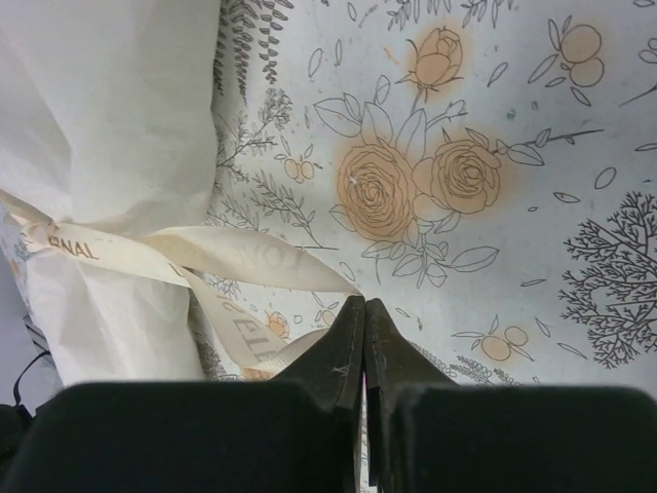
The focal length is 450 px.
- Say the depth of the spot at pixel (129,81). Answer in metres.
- Close to 0.183 m.
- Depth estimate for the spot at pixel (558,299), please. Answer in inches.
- It's about 5.6 in away.
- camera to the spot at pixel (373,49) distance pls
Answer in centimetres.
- It's 16.0 cm away.
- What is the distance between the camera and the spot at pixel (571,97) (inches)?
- Its depth is about 4.7 in.
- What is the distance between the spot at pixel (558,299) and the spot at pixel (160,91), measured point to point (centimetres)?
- Approximately 17.7 cm.
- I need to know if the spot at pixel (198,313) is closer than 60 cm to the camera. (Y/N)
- Y
